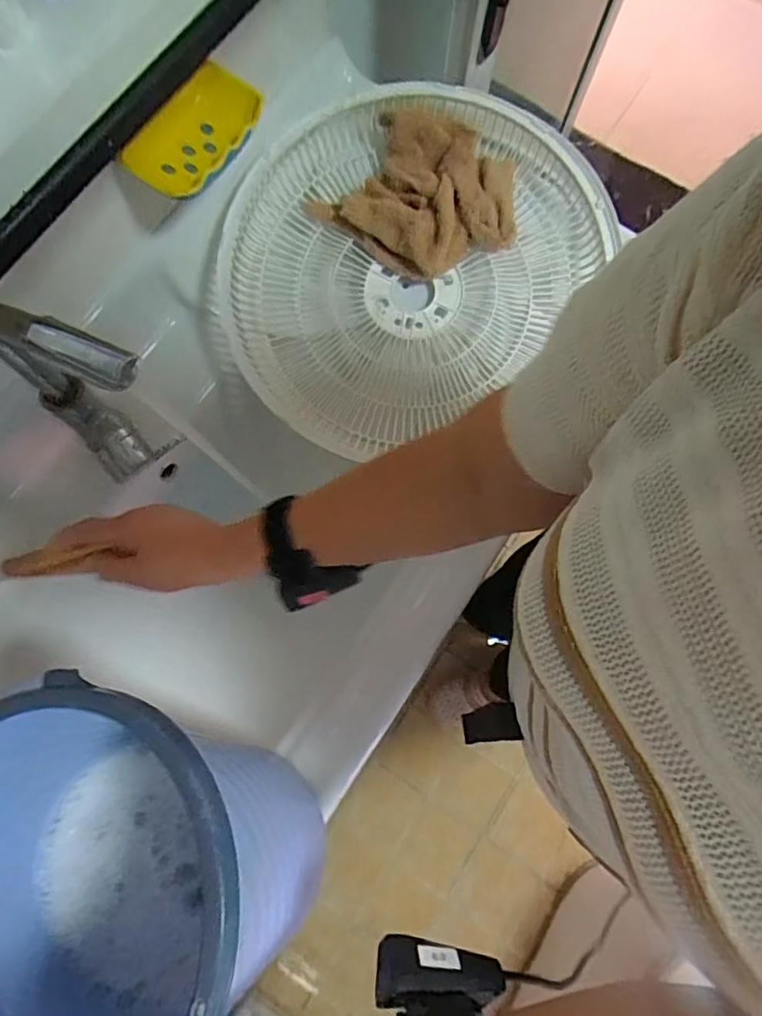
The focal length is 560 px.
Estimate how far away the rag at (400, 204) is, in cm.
57.3
